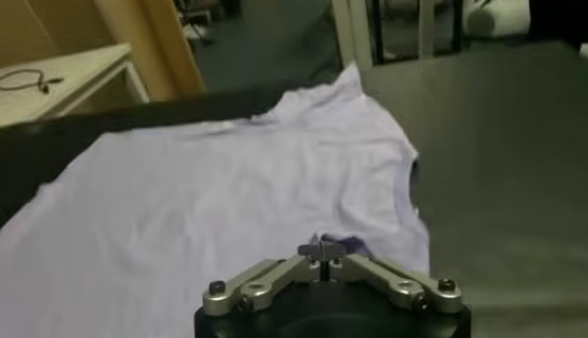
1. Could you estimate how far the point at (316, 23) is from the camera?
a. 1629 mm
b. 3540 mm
b.
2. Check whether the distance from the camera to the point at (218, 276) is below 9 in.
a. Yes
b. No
b.
